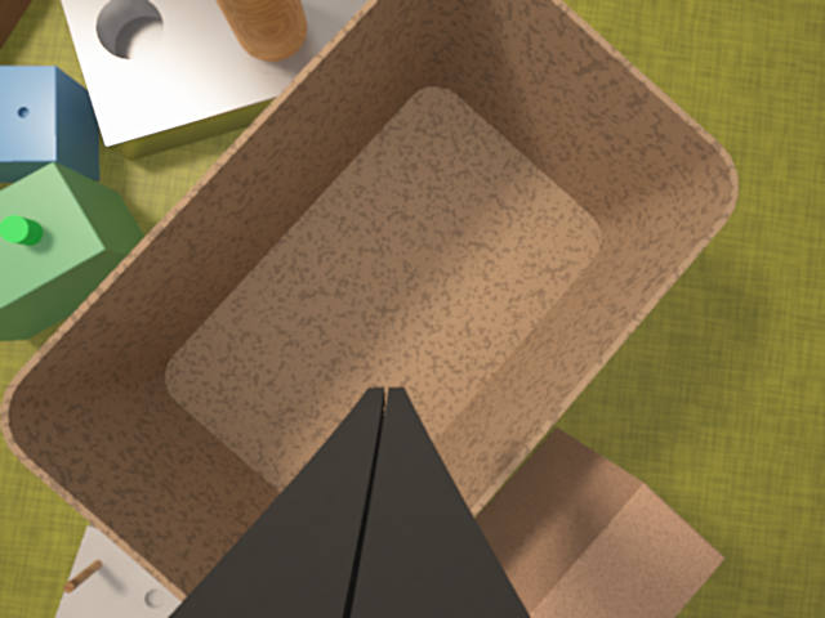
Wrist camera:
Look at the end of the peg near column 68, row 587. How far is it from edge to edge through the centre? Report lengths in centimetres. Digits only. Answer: 0.5
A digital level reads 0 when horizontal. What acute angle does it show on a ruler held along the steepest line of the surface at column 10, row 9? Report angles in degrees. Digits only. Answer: 90
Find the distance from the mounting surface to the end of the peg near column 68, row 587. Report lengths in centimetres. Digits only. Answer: 2.1
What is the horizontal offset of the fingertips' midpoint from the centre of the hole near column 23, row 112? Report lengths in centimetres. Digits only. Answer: 24.6
